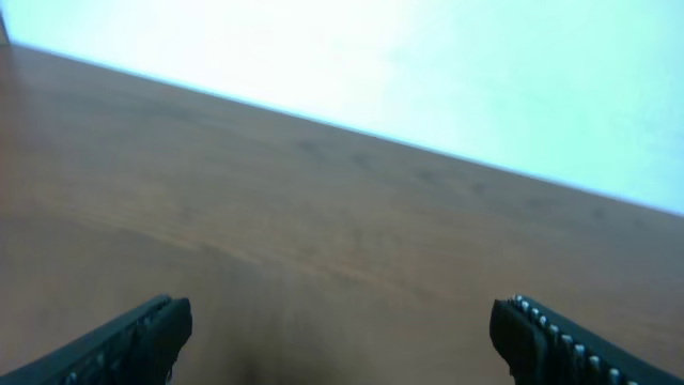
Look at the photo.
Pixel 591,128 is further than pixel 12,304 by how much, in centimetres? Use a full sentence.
The depth gap between pixel 12,304 and the farther pixel 591,128 is 35.9cm.
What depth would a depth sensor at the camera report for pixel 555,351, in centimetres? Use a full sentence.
The camera is separated from pixel 555,351 by 7.7cm.
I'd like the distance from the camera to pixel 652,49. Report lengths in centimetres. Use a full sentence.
As far as I can tell, pixel 652,49 is 54.1cm from the camera.
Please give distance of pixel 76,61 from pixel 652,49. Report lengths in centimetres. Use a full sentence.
The vector from pixel 76,61 to pixel 652,49 has a length of 94.0cm.
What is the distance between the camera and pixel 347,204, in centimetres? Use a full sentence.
In camera coordinates, pixel 347,204 has a depth of 45.3cm.
